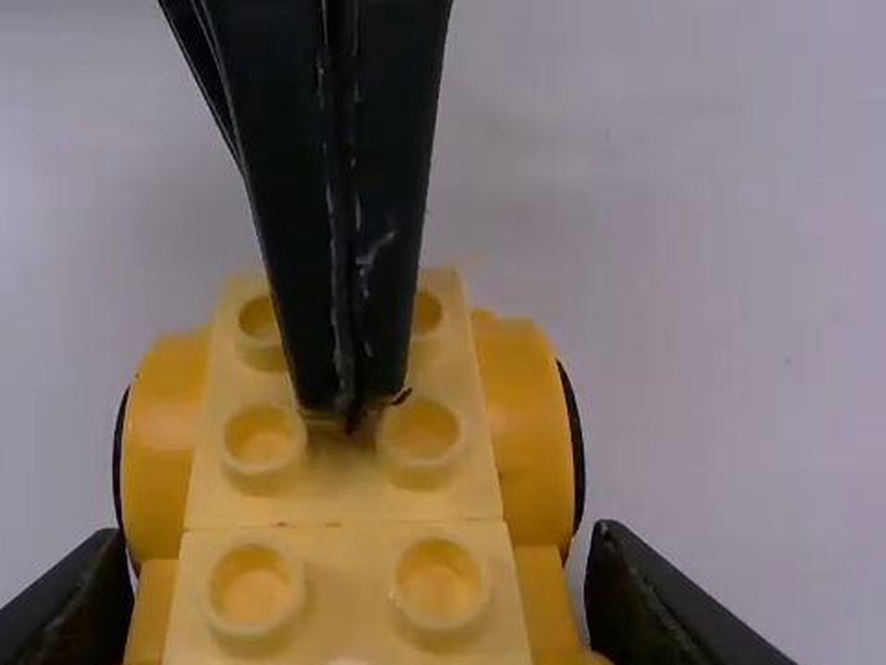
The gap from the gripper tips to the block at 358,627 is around 3.5 centimeters.
